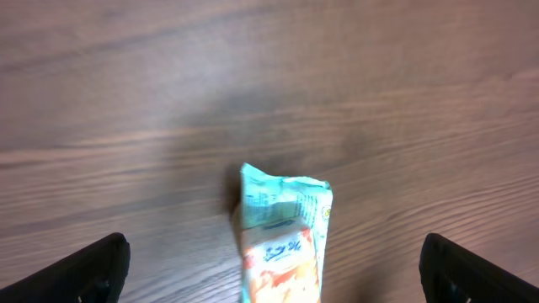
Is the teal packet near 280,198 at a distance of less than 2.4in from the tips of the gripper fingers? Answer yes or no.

No

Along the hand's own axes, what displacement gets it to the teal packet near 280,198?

0.3in right; 2.2in down; 4.2in forward

